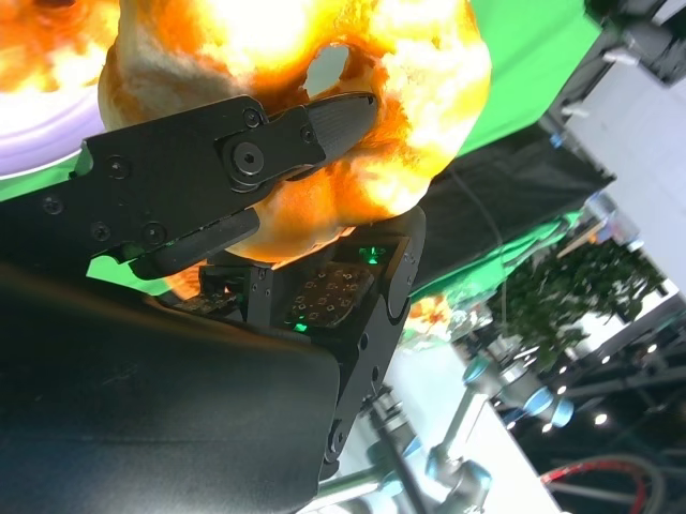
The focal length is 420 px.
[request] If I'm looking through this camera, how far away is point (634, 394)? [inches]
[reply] ~181 inches.
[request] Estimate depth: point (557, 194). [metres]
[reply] ~1.07 metres.
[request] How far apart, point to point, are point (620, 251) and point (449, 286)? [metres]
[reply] ~3.65 metres.
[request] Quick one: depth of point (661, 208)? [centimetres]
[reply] ~232 centimetres.
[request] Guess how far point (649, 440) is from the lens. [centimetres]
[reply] ~442 centimetres.
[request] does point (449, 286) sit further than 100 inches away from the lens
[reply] No.
